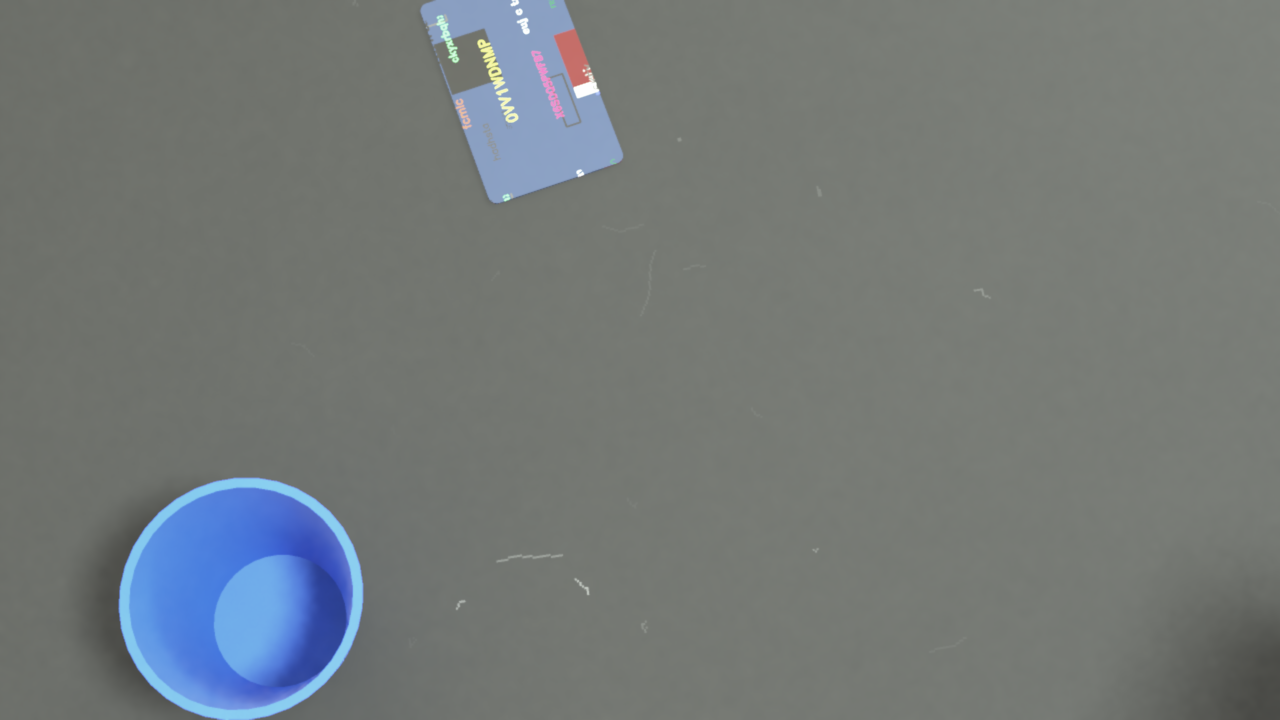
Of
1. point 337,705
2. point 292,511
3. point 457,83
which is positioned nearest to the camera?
point 292,511

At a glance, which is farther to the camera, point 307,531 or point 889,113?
point 889,113

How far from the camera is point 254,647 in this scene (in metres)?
0.638

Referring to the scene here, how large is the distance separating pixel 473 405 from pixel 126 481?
128mm

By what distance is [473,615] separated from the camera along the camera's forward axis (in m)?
0.648

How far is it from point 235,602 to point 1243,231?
15.83 inches

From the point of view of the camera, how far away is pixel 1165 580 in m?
0.661

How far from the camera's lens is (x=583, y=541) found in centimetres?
65.6

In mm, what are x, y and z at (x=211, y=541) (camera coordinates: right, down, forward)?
(-144, 61, 606)

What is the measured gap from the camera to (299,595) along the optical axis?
2.109 feet

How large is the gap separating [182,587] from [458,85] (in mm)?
218

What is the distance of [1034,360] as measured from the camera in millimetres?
678

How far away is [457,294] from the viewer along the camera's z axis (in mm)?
675

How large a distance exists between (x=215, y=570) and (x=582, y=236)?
0.182m

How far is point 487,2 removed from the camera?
2.302ft

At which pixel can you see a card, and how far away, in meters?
(521, 92), 0.694 meters

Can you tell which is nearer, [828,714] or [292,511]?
[292,511]

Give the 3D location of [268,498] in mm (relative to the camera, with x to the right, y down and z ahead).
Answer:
(-119, 44, 580)
